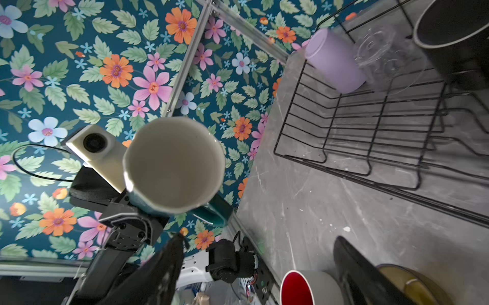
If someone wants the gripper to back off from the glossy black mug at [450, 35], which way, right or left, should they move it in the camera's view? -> Left
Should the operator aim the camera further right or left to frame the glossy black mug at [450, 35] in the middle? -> Right
